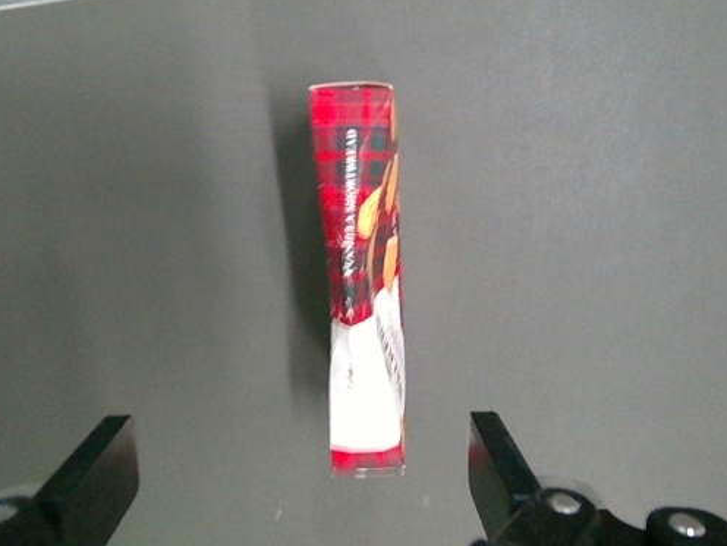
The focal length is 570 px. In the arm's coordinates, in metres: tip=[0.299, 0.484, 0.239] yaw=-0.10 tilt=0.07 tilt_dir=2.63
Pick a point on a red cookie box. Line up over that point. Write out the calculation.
Red cookie box: pixel (365, 282)
Where the gripper would land: (329, 303)
Gap right in the image ≈ 0.018 m
Gap up in the image ≈ 0.010 m
Image right, in the arm's axes = (cos(yaw), sin(yaw)) = (cos(-0.10), sin(-0.10)) = (0.995, -0.100)
Image up, in the arm's axes = (-sin(yaw), cos(yaw)) = (0.100, 0.995)
Move = gap right × image right + gap up × image up = 0.018 × (0.995, -0.100) + 0.010 × (0.100, 0.995) = (0.019, 0.008) m
New position = tip + move = (0.299, 0.484) + (0.019, 0.008) = (0.318, 0.492) m
Distance to move = √(0.019² + 0.008²) = 0.021 m
Lined up already (within 0.02 m)? 0.021 ≥ 0.02, so no
